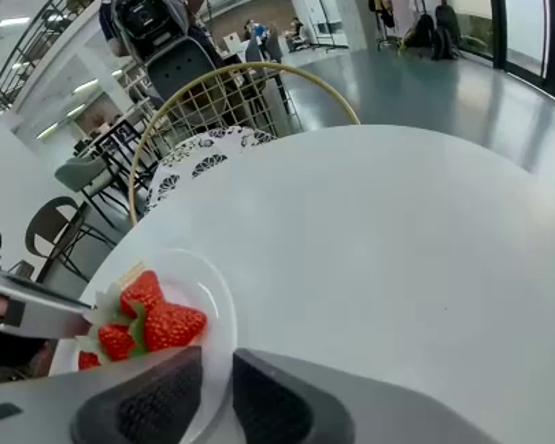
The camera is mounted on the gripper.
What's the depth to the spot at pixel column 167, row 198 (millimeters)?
239 mm
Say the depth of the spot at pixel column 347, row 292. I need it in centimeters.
11.4 cm
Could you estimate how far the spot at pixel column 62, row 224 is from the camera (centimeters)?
115.5 cm
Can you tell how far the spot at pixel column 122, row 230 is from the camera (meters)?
1.548 m
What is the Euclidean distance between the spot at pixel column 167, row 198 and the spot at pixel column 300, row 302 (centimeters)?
21.1 cm
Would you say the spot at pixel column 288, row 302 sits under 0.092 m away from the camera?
No
